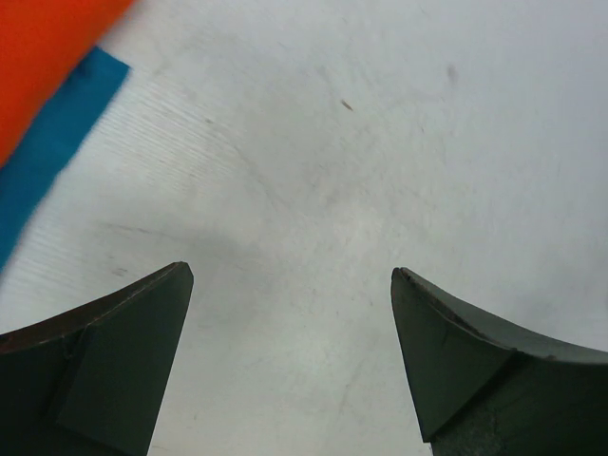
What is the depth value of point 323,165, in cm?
32.9
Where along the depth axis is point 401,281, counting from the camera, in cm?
13.6
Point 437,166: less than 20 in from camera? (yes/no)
yes
